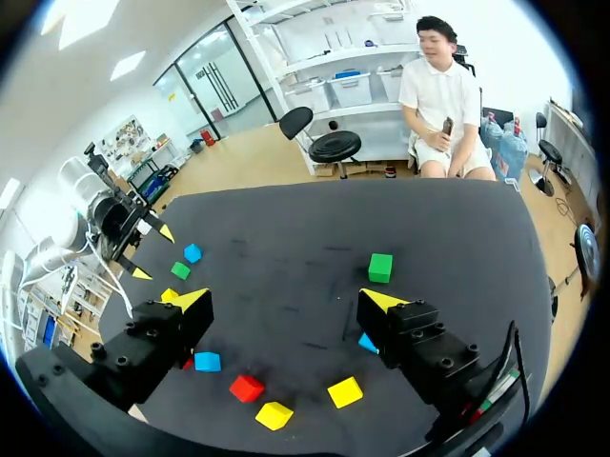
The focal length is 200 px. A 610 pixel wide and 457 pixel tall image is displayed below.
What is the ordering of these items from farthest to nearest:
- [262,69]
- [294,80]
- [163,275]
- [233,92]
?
[233,92] → [262,69] → [294,80] → [163,275]

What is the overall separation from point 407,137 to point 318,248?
163.2cm

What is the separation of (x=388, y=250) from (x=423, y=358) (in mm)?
269

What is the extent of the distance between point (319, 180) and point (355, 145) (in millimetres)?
758

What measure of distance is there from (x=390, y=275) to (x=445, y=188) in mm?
226

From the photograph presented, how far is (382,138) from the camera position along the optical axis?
5.115 ft

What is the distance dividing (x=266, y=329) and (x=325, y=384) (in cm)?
12.3

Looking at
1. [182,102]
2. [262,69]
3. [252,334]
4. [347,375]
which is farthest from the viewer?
[182,102]

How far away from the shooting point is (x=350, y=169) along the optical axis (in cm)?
161.0

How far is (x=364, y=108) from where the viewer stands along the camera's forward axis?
3.861 ft

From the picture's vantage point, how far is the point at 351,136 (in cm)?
106.6

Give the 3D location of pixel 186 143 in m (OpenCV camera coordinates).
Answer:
(-2.636, -1.958, 4.317)

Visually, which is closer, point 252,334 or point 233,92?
point 252,334

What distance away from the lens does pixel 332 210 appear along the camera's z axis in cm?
39.0

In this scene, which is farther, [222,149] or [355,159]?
[222,149]

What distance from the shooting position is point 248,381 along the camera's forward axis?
0.199m

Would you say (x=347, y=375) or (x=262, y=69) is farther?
(x=262, y=69)

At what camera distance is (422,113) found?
73.3cm

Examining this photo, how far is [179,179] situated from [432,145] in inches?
157.89

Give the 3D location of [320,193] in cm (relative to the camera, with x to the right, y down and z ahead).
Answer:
(6.5, -6.0, 43.9)

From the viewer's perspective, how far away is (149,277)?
30.3cm

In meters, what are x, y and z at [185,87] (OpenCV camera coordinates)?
(-2.257, -2.865, 3.158)

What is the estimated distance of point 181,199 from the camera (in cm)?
73.5
